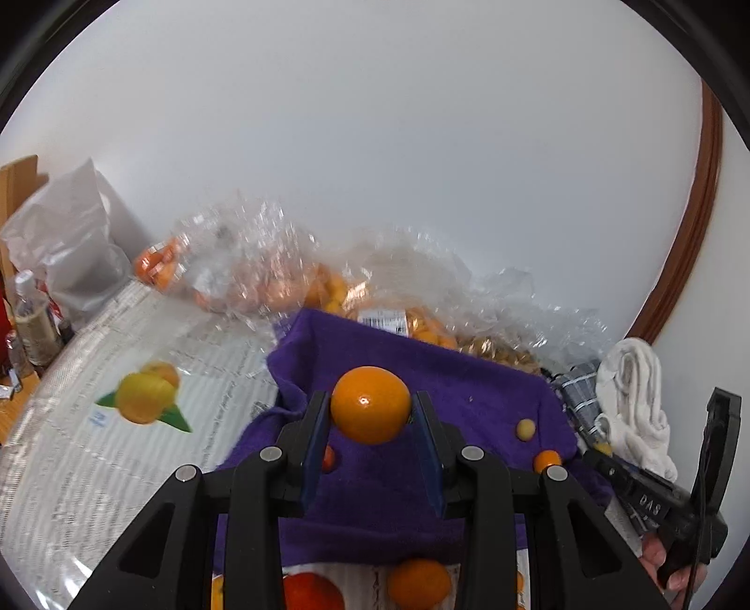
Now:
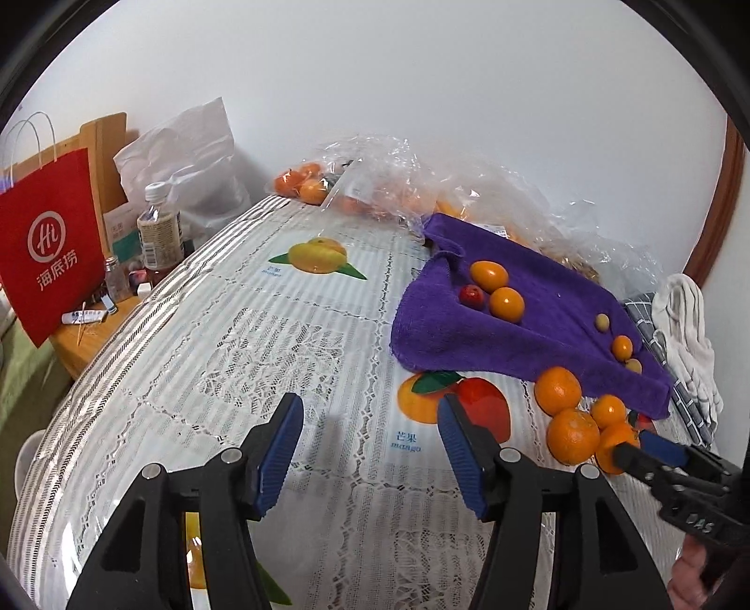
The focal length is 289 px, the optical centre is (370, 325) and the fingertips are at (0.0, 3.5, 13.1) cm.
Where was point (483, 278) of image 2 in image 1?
[350, 413]
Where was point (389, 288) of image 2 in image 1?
[214, 446]
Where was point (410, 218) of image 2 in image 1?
[272, 319]
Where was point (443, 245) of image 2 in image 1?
[281, 386]
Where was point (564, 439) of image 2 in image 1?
out of view
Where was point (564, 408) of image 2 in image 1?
[420, 607]
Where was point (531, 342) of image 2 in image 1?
[383, 542]
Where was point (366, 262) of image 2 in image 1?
[198, 399]
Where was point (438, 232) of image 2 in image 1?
[286, 360]
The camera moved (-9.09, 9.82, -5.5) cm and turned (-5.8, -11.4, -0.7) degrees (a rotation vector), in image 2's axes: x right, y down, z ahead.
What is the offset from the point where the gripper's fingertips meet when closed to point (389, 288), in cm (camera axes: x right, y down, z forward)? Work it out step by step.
Same point in image 1: (214, 446)
Lens distortion: too large to triangulate
Depth ~ 25.0 cm
Right of the camera = (x - centre x) * depth / focal length = (389 - 370) * 25.0 / 289 = 1.6 cm
Down from the camera = (y - centre y) * depth / focal length = (288 - 325) * 25.0 / 289 = -3.2 cm
From the fingertips = (right, down, depth) - fingertips = (1.6, -3.2, 25.0) - (0.0, 3.5, 13.1) = (1.6, -6.7, 11.9) cm
Is that point where the fingertips would close? no
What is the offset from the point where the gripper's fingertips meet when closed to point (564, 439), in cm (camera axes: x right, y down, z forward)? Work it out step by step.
Same point in image 1: out of view, so can't triangulate
Depth ~ 14.5 cm
Right of the camera ~ 12.5 cm
Down from the camera ~ 7.4 cm
From the fingertips = (right, down, depth) - fingertips = (12.5, 7.4, 14.5) - (0.0, 3.5, 13.1) = (12.5, 3.9, 1.4) cm
Is that point where the fingertips would close? no
